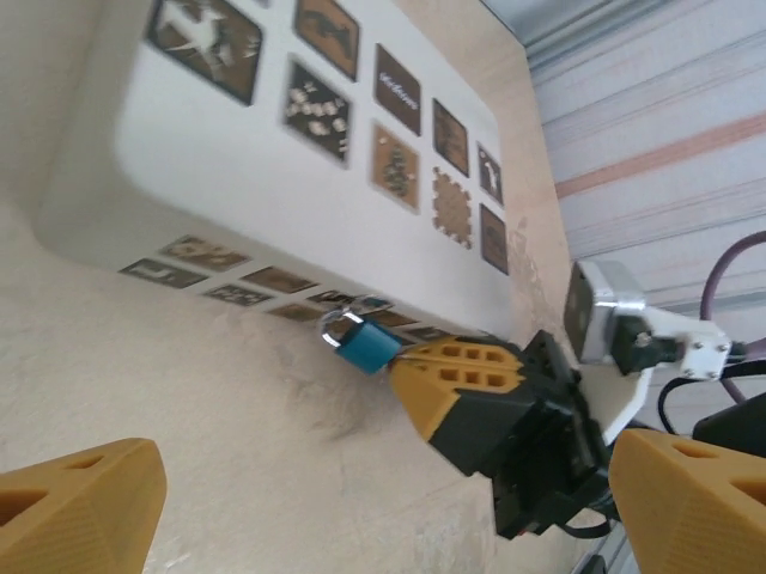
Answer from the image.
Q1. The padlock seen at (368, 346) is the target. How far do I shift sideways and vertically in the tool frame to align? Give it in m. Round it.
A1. Left: 0.01 m, down: 0.06 m

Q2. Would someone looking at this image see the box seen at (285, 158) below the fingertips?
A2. No

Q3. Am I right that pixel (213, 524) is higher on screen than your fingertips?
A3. No

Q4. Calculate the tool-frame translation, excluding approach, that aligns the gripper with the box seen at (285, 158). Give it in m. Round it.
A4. Left: 0.04 m, up: 0.04 m

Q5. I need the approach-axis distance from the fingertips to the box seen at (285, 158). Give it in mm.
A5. 108 mm

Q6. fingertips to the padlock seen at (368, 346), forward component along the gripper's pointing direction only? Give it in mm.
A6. 128 mm

